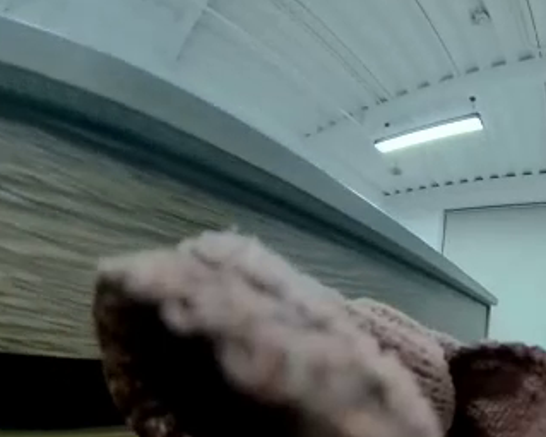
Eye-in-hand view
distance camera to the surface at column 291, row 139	3.70 metres
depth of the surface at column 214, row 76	2.97 metres
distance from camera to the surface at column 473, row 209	3.30 metres
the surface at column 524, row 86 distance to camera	1.62 metres
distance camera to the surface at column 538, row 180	2.44 metres
